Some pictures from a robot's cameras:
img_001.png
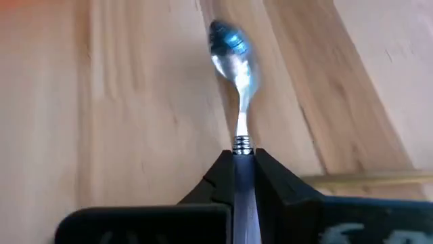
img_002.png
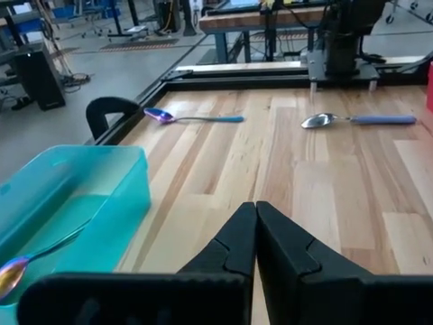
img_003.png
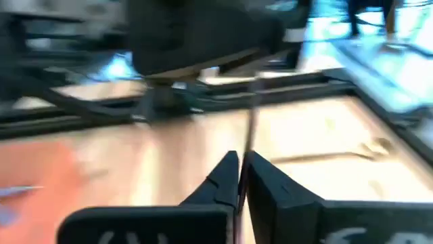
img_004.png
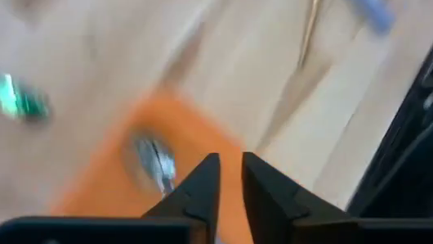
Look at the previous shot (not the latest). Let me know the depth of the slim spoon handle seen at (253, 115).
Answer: 16 in
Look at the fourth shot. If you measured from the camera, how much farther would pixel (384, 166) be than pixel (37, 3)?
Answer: 5 in
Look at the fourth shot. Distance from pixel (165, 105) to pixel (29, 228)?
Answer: 7 in
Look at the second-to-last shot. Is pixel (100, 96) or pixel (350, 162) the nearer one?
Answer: pixel (350, 162)
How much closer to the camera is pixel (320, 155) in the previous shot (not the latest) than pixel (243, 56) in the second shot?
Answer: 82 in
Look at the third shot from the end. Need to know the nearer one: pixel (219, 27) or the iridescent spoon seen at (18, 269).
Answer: the iridescent spoon seen at (18, 269)
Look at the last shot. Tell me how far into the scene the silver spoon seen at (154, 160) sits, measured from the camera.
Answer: 8 in
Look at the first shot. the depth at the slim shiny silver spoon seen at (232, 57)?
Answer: 5 in
